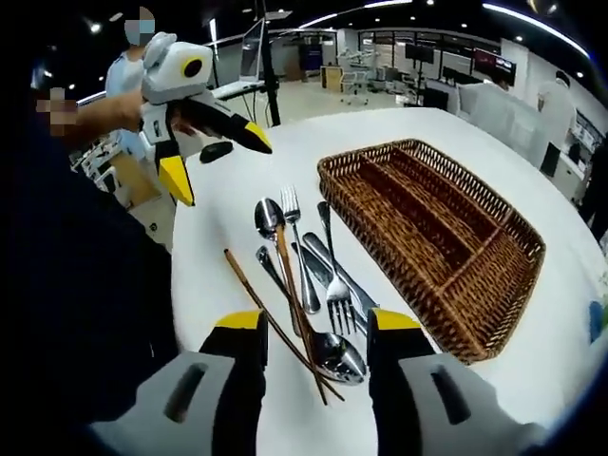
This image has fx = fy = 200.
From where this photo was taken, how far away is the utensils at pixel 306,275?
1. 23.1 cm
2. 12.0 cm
1. 23.1 cm
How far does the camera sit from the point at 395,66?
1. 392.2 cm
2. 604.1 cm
1. 392.2 cm
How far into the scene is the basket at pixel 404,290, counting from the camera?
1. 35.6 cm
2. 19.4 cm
2. 19.4 cm
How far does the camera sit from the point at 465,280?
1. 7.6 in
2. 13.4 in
1. 7.6 in
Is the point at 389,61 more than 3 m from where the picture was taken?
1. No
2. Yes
2. Yes
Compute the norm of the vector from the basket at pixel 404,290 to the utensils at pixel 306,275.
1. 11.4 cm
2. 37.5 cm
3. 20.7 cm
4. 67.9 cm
1. 11.4 cm
